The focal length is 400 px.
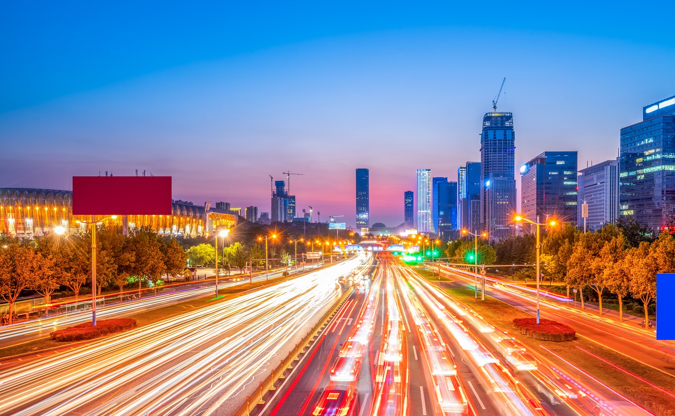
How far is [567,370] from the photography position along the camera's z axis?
2128 cm

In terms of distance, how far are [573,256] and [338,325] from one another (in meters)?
24.8

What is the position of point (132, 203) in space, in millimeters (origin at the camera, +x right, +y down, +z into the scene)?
(-16605, -364, 32656)

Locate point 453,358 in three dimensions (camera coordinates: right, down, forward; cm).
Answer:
(661, 855, 2297)

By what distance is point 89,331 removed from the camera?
28078mm

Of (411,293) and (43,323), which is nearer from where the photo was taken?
(43,323)

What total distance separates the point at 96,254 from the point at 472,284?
5674 cm

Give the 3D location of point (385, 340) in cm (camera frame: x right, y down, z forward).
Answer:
(319, 883, 2686)

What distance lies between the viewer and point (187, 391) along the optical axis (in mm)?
17656

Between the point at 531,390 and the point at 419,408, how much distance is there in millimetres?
5642

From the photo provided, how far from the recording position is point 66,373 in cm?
2039

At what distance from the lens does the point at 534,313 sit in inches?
1594

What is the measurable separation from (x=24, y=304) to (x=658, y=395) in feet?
159

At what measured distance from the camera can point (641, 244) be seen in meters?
32.8

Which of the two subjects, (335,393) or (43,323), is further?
(43,323)

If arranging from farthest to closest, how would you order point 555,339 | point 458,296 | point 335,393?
1. point 458,296
2. point 555,339
3. point 335,393

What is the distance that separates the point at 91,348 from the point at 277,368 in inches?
546

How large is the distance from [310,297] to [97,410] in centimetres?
3540

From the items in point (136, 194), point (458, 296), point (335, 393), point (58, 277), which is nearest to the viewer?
point (335, 393)

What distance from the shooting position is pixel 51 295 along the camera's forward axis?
163 ft

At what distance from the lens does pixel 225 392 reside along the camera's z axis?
17.8 metres

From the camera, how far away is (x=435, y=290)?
5944 centimetres

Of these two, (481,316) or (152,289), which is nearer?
(481,316)
